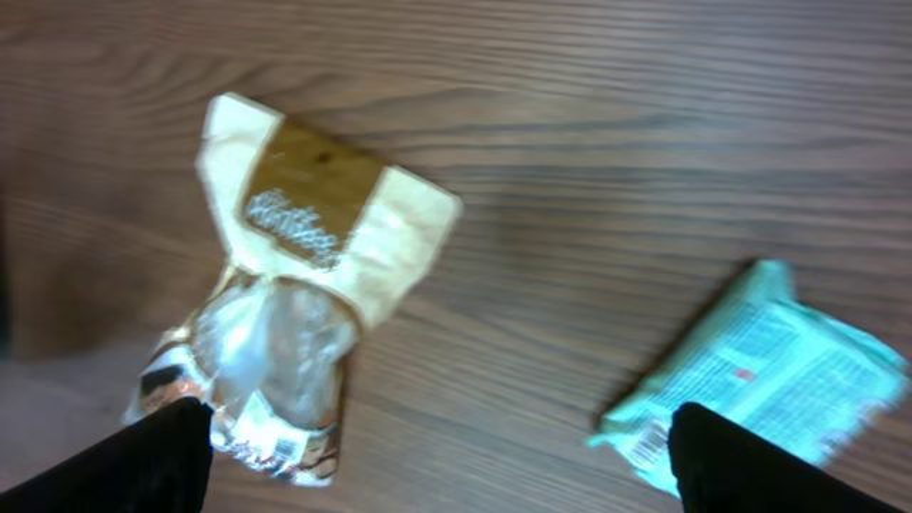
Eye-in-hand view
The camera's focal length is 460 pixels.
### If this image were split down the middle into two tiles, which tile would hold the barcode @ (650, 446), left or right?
Right.

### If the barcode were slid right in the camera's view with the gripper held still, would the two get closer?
No.

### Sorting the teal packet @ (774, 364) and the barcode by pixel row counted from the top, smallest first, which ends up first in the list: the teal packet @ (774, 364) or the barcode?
The teal packet.

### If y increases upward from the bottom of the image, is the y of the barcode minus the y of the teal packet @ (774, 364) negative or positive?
Negative.

